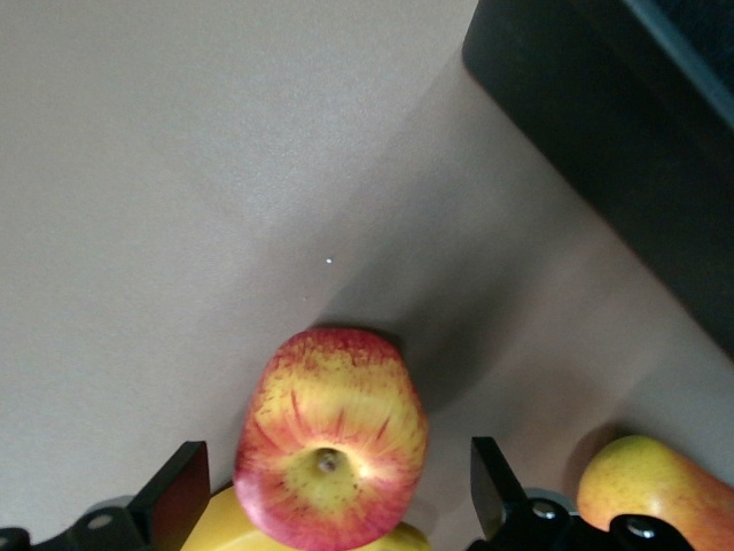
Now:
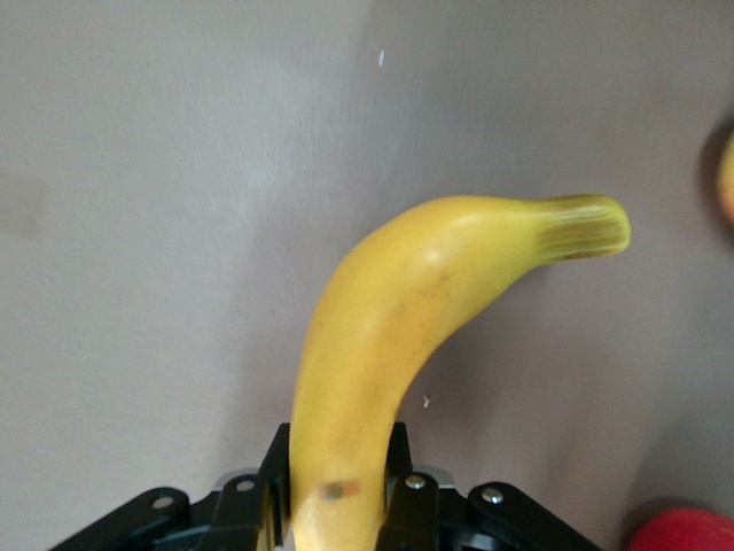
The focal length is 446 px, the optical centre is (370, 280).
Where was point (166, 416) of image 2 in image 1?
[22, 487]
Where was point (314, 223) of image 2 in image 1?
[218, 374]
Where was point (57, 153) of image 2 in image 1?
[12, 230]
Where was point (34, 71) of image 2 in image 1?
[19, 155]
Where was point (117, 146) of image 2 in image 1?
[68, 244]
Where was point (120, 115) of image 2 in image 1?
[81, 219]
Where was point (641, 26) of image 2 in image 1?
[571, 315]
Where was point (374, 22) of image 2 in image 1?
[337, 225]
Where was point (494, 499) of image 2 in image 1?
on the gripper
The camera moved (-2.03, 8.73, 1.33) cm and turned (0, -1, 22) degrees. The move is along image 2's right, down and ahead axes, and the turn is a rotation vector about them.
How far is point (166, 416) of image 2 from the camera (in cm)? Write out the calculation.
Same point in image 1: (22, 487)
Lens distortion: small
With the camera's turn undone = (22, 487) rotated by (0, 1, -22) degrees = (135, 597)
Disparity in y = 597 - 416 = 181 px
Pixels from centre = 597 - 280 = 317 px
Depth = (focal length * move down - pixels from centre * move ahead) / disparity = (446 * 8.73 - 317 * 1.33) / 181 = (3893.58 - 421.61) / 181 = 3471.97 / 181 = 19.2 cm
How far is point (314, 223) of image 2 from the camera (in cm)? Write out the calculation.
Same point in image 1: (218, 374)
Lens distortion: small
With the camera's turn undone = (218, 374) rotated by (0, 1, -22) degrees = (272, 422)
Disparity in y = 422 - 223 = 199 px
Pixels from centre = 422 - 280 = 142 px
Depth = (focal length * move down - pixels from centre * move ahead) / disparity = (446 * 8.73 - 142 * 1.33) / 199 = (3893.58 - 188.86) / 199 = 3704.72 / 199 = 18.6 cm
